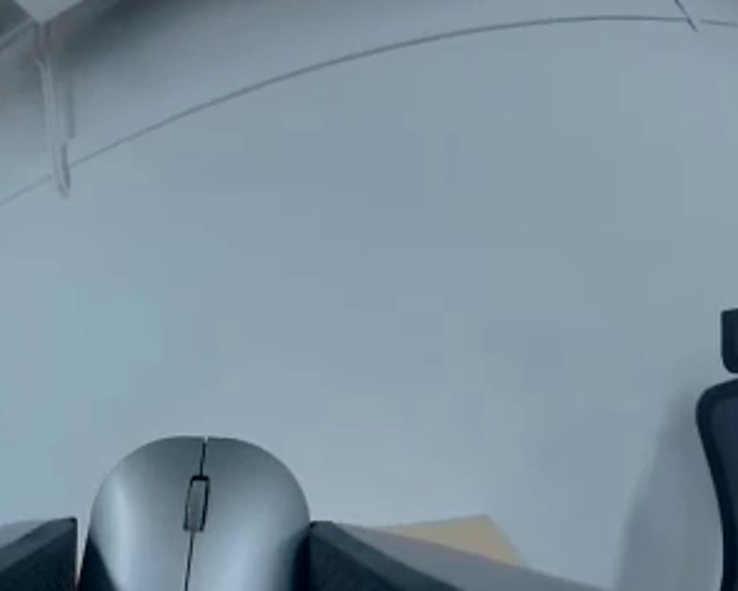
the surface at (241, 436) camera depth: 905 millimetres
camera depth of the surface at (61, 507): 810 millimetres
distance camera to the surface at (166, 354): 940 millimetres
the surface at (138, 106) observed depth: 1122 millimetres
the surface at (26, 294) range from camera: 954 millimetres
